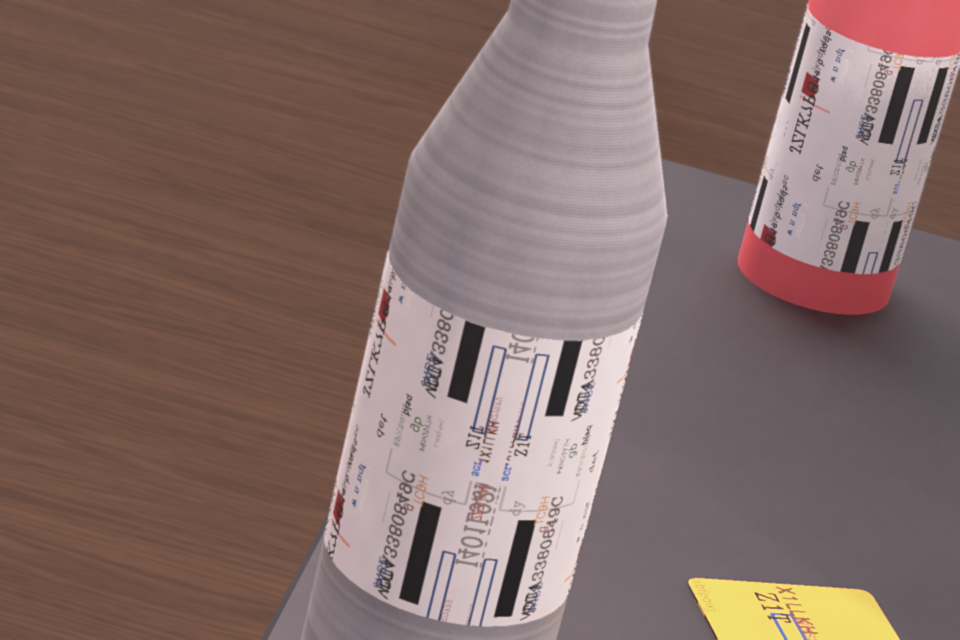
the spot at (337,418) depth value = 296.1 cm
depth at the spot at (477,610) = 75.0 cm
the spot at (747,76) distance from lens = 402.6 cm
